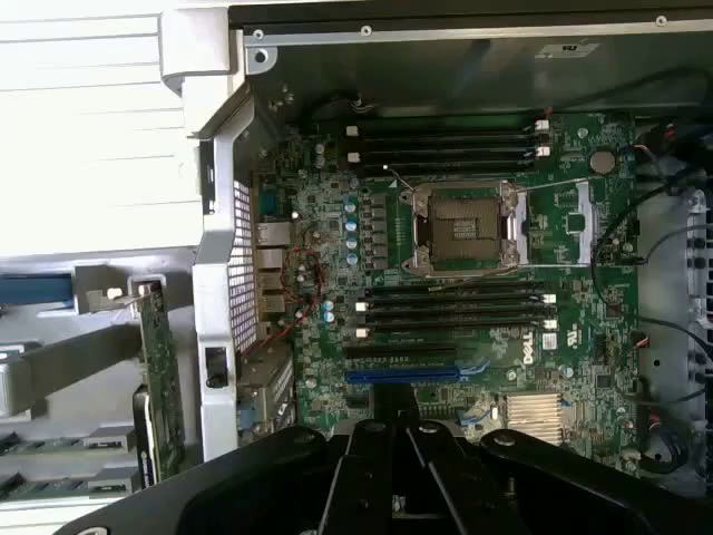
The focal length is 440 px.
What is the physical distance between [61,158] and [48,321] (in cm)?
13.9

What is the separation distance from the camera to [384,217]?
0.355 m

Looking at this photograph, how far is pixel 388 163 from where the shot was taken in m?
0.355

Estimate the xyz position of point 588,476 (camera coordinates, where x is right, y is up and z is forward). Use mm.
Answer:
(48, -42, 89)

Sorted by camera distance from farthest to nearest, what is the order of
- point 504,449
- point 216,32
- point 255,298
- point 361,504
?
point 255,298 > point 216,32 > point 504,449 > point 361,504

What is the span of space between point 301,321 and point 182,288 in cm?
10.7

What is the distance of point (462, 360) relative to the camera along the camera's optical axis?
1.193 feet

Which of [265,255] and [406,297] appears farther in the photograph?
[406,297]

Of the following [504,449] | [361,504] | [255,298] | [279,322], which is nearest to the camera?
[361,504]

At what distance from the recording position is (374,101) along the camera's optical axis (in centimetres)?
32.8

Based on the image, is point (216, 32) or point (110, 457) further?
point (110, 457)

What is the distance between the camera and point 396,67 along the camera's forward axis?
0.821ft

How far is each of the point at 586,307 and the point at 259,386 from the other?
0.273 m

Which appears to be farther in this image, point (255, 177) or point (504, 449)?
point (255, 177)

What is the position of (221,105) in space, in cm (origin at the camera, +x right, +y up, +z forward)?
(-6.4, 7.9, 20.6)

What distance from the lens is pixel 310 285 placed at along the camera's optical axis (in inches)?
14.10

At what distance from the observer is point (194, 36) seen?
0.664 ft

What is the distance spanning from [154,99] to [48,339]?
0.221 meters

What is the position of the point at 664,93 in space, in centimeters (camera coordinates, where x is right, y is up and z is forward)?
(22.8, 13.3, 32.1)

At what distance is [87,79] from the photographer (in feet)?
1.200

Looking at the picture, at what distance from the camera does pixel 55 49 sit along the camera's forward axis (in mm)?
365

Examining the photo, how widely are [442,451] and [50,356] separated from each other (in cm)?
27.4

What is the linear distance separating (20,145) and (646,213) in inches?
21.17
